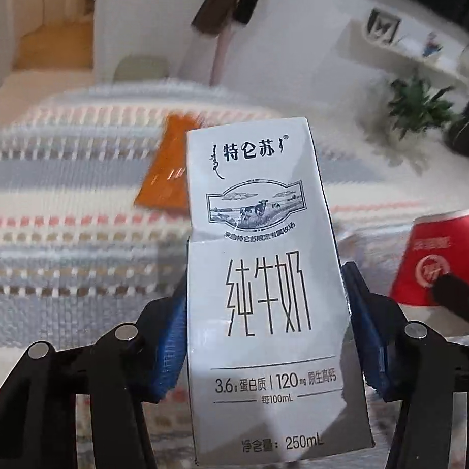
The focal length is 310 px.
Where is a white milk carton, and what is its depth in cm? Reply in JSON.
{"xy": [263, 259], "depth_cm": 10.9}
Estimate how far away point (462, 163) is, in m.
2.170
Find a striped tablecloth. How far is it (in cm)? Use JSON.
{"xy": [18, 253], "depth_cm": 16.0}
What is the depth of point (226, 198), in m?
0.121
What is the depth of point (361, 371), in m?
0.085
